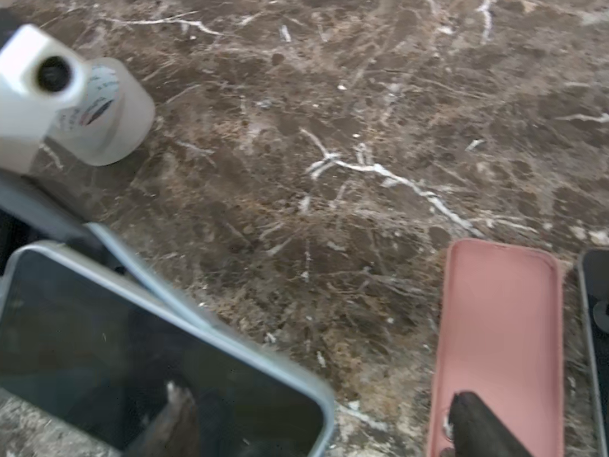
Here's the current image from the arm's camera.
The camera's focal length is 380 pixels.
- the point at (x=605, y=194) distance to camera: 26.5 centimetres
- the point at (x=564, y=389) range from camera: 23.4 centimetres
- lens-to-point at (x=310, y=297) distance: 29.5 centimetres
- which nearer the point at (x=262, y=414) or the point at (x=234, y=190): the point at (x=262, y=414)
